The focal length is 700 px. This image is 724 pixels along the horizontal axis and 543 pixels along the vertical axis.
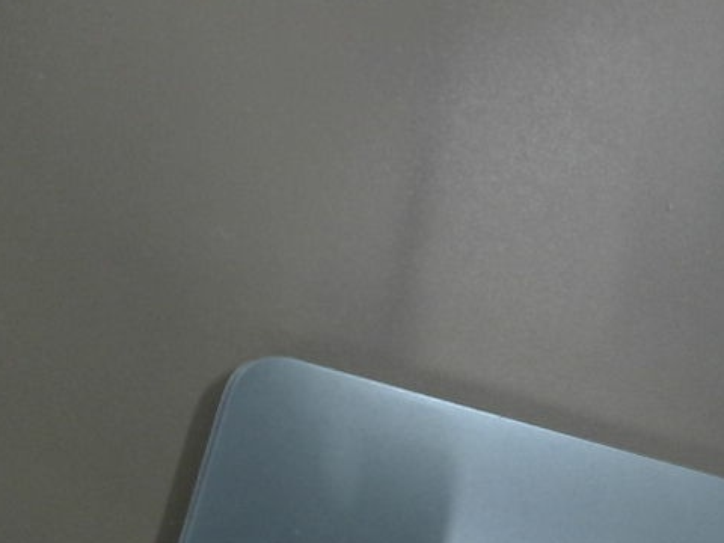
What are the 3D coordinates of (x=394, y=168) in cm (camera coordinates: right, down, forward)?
(0.8, -2.5, 17.4)

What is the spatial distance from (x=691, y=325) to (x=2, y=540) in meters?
0.176

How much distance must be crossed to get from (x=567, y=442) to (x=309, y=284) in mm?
74

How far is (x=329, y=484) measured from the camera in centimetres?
15.4

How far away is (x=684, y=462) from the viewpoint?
0.606ft

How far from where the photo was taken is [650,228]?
0.623 feet

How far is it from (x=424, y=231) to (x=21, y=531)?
11.2cm

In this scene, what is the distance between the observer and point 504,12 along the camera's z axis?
0.186m

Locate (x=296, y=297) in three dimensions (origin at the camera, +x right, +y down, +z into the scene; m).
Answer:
(-0.015, 0.006, 0.164)

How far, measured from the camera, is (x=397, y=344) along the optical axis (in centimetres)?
16.9

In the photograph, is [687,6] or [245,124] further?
[687,6]

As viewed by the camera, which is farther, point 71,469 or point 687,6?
point 687,6

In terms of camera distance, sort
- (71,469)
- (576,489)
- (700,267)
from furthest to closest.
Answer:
(700,267), (576,489), (71,469)

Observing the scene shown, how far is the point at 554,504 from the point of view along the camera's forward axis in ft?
0.548

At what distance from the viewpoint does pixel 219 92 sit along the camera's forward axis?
0.165m

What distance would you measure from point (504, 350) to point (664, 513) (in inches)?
2.29

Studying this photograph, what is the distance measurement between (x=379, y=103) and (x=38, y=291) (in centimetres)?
9.0

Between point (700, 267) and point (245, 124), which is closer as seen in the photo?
point (245, 124)

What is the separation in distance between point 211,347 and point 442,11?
102 millimetres

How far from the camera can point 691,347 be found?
7.45 inches

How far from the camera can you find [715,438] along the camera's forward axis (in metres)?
0.188

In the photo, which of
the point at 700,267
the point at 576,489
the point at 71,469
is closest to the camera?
the point at 71,469

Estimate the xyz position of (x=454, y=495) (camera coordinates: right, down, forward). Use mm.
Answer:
(22, 52, 161)
